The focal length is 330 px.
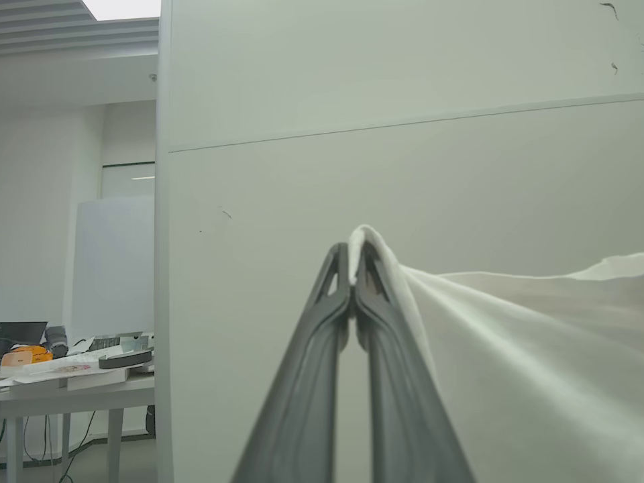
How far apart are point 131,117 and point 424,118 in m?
2.898

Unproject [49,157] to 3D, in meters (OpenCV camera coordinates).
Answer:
(-1.980, -0.609, 2.400)

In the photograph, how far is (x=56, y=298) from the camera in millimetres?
2194

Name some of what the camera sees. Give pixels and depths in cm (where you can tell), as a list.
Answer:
- cluttered desk (45, 395): 62.2 cm
- ceiling light (119, 9)
- pale partition panel (448, 168): 55.8 cm

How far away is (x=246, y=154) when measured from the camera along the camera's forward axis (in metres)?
0.587

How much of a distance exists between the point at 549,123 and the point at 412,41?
29.5 cm

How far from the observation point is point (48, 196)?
234.3 cm

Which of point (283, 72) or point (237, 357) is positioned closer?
point (237, 357)

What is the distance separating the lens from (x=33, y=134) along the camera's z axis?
95.92 inches

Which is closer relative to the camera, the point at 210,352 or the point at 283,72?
the point at 210,352

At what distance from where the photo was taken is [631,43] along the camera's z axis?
563 mm

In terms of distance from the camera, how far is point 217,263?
0.561 meters

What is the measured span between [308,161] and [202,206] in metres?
0.201

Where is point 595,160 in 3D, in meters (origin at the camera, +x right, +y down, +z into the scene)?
(0.484, -0.143, 0.540)

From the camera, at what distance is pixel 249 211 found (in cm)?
57.1

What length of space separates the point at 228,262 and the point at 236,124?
0.825 ft

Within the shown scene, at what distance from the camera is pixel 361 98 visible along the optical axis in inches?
23.13
